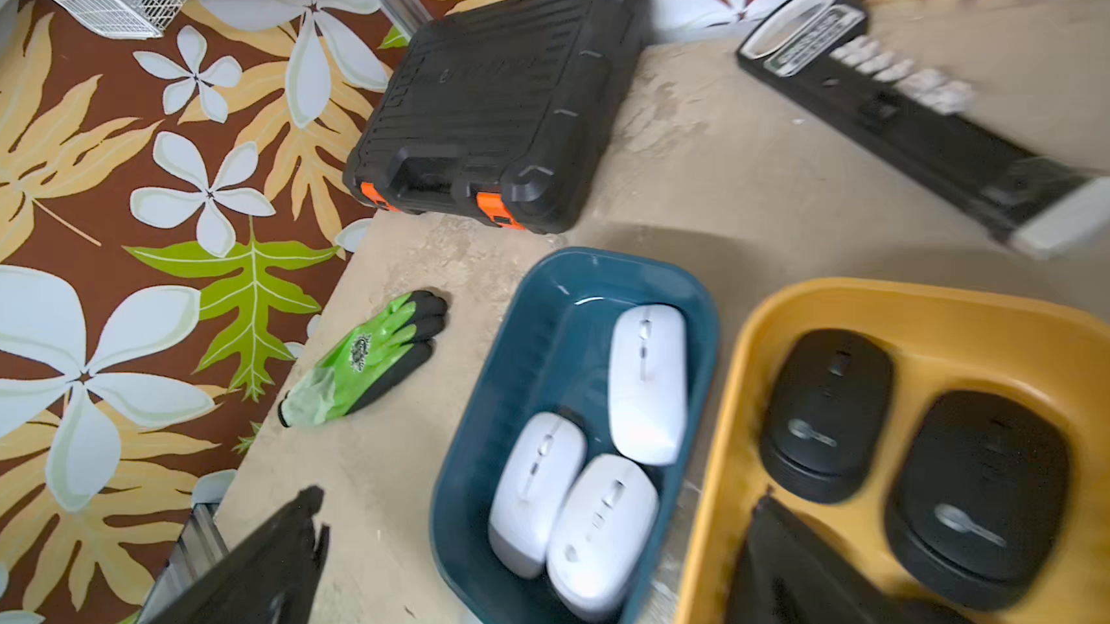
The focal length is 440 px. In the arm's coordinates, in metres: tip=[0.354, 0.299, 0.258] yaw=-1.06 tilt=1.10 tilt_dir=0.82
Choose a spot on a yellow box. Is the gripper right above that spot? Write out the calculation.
Yellow box: at (917, 317)
Where the gripper would land: (707, 546)
Gap right in the picture ≈ 0.128 m
Gap up in the picture ≈ 0.101 m
Picture right, in the arm's axes = (cos(yaw), sin(yaw)) = (cos(-1.06), sin(-1.06)) = (0.489, -0.872)
Picture up, in the arm's axes = (-sin(yaw), cos(yaw)) = (0.872, 0.489)
Move = gap right × picture right + gap up × picture up = 0.128 × (0.489, -0.872) + 0.101 × (0.872, 0.489) = (0.151, -0.062) m
Target = tip + move = (0.354, 0.299) + (0.151, -0.062) = (0.505, 0.237) m
Length of the move = √(0.151² + (-0.062)²) = 0.163 m
Lined up (within 0.02 m)? 0.163 ≥ 0.02, so no
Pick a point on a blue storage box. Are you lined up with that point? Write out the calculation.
Blue storage box: at (530, 326)
Where the gripper would land: (707, 546)
Gap right in the picture ≈ -0.122 m
Gap up in the picture ≈ 0.157 m
Picture right, in the arm's axes = (cos(yaw), sin(yaw)) = (cos(-1.06), sin(-1.06)) = (0.489, -0.872)
Picture up, in the arm's axes = (-sin(yaw), cos(yaw)) = (0.872, 0.489)
Move = gap right × picture right + gap up × picture up = -0.122 × (0.489, -0.872) + 0.157 × (0.872, 0.489) = (0.077, 0.183) m
Target = tip + move = (0.354, 0.299) + (0.077, 0.183) = (0.431, 0.482) m
Length of the move = √(0.077² + 0.183²) = 0.199 m
Lined up (within 0.02 m)? 0.199 ≥ 0.02, so no
